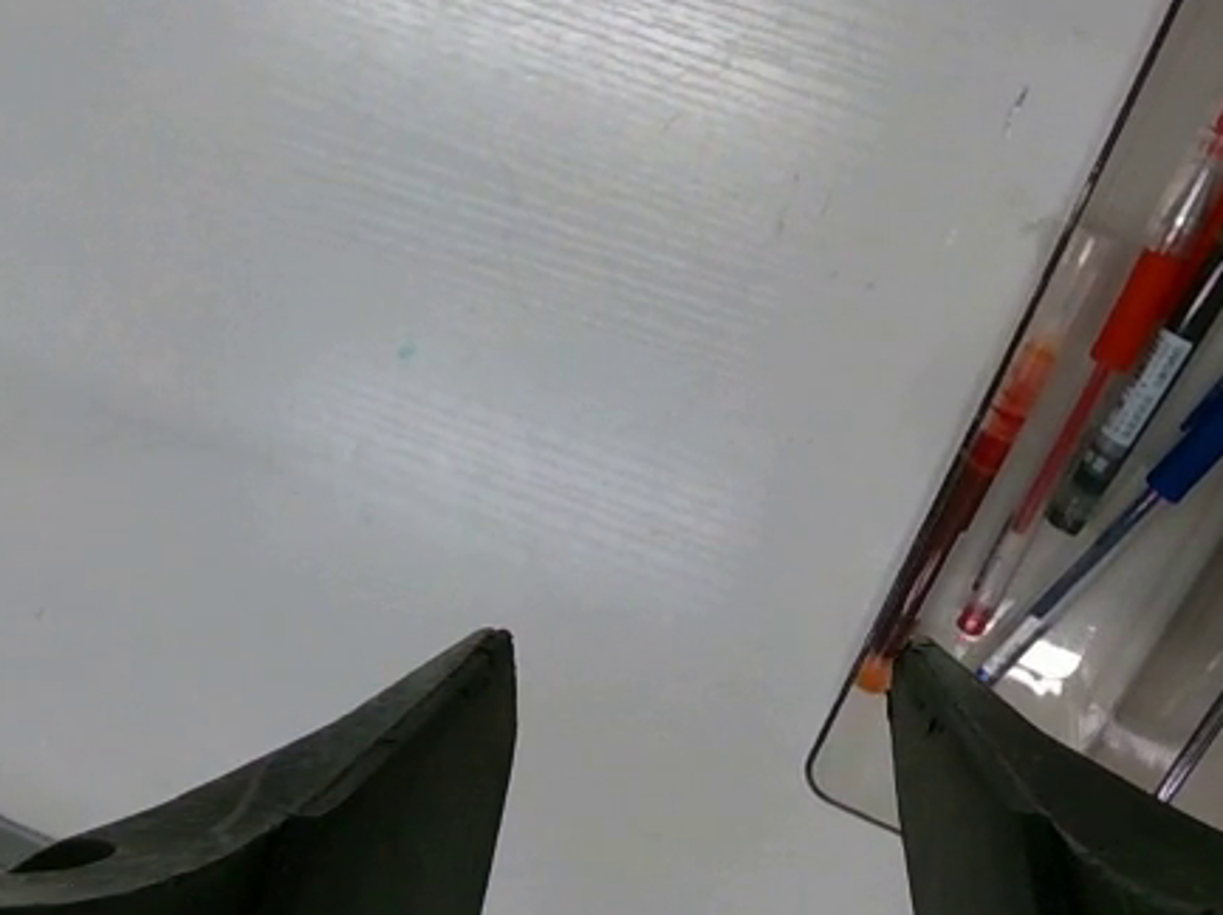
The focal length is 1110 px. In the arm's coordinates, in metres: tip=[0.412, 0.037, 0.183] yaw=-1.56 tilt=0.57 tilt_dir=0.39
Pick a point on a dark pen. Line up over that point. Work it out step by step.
Dark pen: pixel (1167, 337)
Going straight down, the gripper lands at: (865, 382)
Error right in the image ~ 0.075 m
Error up in the image ~ 0.017 m
Image right, in the arm's axes = (cos(yaw), sin(yaw)) = (cos(-1.56), sin(-1.56)) = (0.011, -1.000)
Image up, in the arm's axes = (-sin(yaw), cos(yaw)) = (1.000, 0.011)
Move = error right * image right + error up * image up = 0.075 * (0.011, -1.000) + 0.017 * (1.000, 0.011) = (0.018, -0.075) m
Goal = tip + move = (0.412, 0.037) + (0.018, -0.075) = (0.430, -0.038) m
Distance to move = sqrt(0.018**2 + (-0.075)**2) = 0.077 m
Lined up before the move (within 0.02 m)? 0.077 >= 0.02, so no
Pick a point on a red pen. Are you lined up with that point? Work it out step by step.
Red pen: pixel (1176, 227)
Going straight down, the gripper lands at: (865, 382)
Error right in the image ~ 0.074 m
Error up in the image ~ 0.043 m
Image right, in the arm's axes = (cos(yaw), sin(yaw)) = (cos(-1.56), sin(-1.56)) = (0.011, -1.000)
Image up, in the arm's axes = (-sin(yaw), cos(yaw)) = (1.000, 0.011)
Move = error right * image right + error up * image up = 0.074 * (0.011, -1.000) + 0.043 * (1.000, 0.011) = (0.044, -0.074) m
Goal = tip + move = (0.412, 0.037) + (0.044, -0.074) = (0.456, -0.037) m
Distance to move = sqrt(0.044**2 + (-0.074)**2) = 0.086 m
Lined up (within 0.02 m)? 0.086 >= 0.02, so no
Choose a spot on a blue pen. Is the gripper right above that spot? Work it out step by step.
Blue pen: pixel (1215, 433)
Going straight down, the gripper lands at: (865, 382)
Error right in the image ~ 0.089 m
Error up in the image ~ -0.006 m
Image right, in the arm's axes = (cos(yaw), sin(yaw)) = (cos(-1.56), sin(-1.56)) = (0.011, -1.000)
Image up, in the arm's axes = (-sin(yaw), cos(yaw)) = (1.000, 0.011)
Move = error right * image right + error up * image up = 0.089 * (0.011, -1.000) + (-0.006) * (1.000, 0.011) = (-0.005, -0.089) m
Goal = tip + move = (0.412, 0.037) + (-0.005, -0.089) = (0.407, -0.052) m
Distance to move = sqrt((-0.005)**2 + (-0.089)**2) = 0.089 m
Lined up (within 0.02 m)? 0.089 >= 0.02, so no
